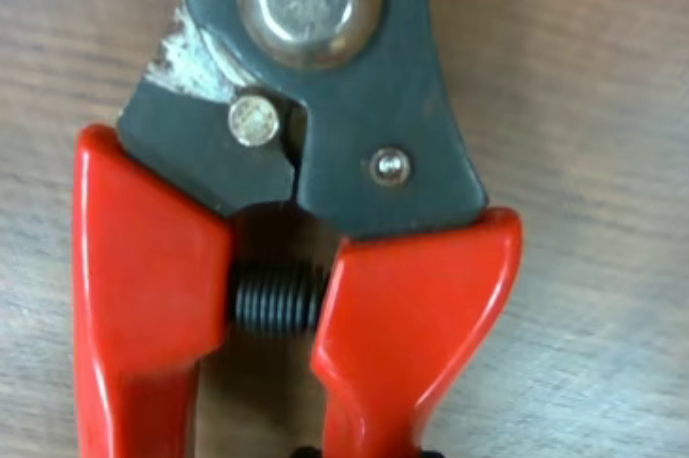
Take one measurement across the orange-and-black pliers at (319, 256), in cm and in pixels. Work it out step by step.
Physical size: about 5.0 cm
Edges: (72, 256), (520, 256)
Apparent size = 520 - 72 = 448 px
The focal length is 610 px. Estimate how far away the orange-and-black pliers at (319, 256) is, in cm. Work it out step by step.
Distance = focal length * physical size / apparent size = 610 * 5.0 / 448 = 6.8 cm
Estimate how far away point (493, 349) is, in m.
0.099
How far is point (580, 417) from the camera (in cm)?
10.4
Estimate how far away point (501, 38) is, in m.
0.079
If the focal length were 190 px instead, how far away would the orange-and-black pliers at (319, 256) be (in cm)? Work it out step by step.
Distance = focal length * physical size / apparent size = 190 * 5.0 / 448 = 2.1 cm
